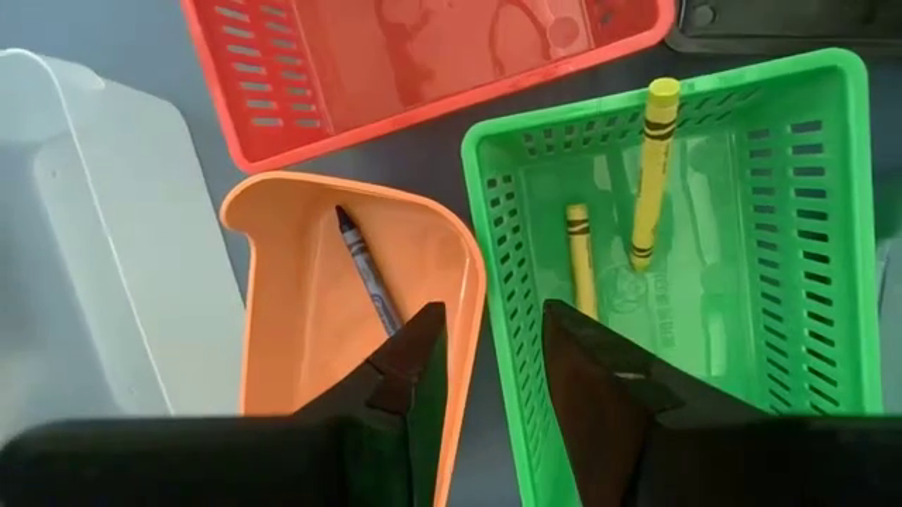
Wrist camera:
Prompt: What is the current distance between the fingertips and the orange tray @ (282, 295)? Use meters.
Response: 0.135

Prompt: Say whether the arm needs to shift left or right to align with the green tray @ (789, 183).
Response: right

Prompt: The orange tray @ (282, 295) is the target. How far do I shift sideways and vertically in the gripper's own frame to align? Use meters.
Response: left by 0.087 and down by 0.038

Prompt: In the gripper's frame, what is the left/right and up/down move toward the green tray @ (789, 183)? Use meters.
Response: right by 0.105 and up by 0.023

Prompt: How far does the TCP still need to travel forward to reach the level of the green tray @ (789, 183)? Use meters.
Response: 0.056

